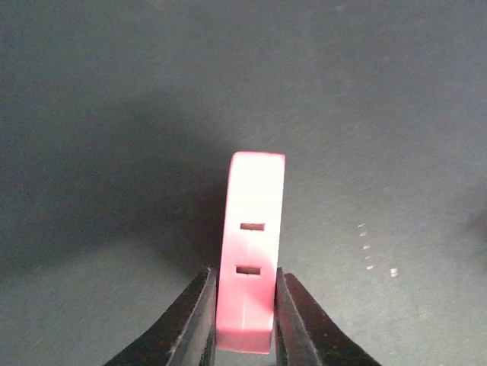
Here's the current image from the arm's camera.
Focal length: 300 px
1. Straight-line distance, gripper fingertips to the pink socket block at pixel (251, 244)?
1.8 centimeters
